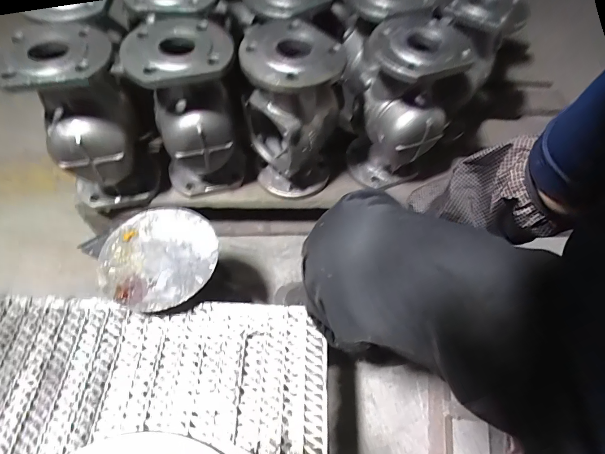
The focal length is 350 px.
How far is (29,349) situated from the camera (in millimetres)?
470

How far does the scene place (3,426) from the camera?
1.382 ft

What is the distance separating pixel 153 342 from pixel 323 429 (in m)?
0.257

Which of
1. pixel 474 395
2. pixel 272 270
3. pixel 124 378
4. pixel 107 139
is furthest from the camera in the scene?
pixel 272 270

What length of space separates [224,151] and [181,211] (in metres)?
0.128

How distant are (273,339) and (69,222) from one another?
0.604m

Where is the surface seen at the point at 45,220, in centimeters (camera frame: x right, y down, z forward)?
(-57.4, -1.5, 76.9)

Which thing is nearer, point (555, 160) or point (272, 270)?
point (555, 160)

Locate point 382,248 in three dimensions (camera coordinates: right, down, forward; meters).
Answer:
(0.064, 0.017, 0.277)

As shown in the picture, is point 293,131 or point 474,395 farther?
point 293,131

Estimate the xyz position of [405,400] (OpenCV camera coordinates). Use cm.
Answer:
(19.2, 32.3, 64.1)

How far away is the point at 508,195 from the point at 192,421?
1.466 ft

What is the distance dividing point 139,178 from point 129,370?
1.290 ft

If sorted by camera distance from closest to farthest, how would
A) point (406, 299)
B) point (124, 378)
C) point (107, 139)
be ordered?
point (406, 299) < point (124, 378) < point (107, 139)

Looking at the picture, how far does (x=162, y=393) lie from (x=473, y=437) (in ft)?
1.749

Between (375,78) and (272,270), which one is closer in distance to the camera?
(375,78)

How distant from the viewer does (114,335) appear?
0.485 meters

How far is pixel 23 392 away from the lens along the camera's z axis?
44.2 centimetres

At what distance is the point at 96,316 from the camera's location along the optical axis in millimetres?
495

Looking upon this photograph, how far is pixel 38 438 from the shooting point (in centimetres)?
41.7

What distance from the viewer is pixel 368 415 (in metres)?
0.623

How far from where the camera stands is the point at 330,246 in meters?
0.293

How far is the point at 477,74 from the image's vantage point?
2.165ft
